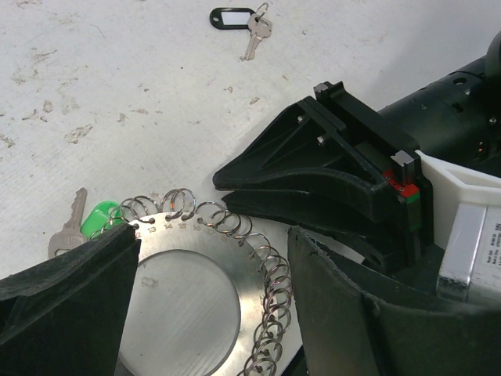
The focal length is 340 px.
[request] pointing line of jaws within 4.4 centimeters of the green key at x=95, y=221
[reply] No.
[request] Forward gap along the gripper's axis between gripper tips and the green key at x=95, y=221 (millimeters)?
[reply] 51
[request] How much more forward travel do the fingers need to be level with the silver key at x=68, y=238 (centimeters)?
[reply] 3.8
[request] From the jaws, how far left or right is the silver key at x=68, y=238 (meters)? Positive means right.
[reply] -0.100
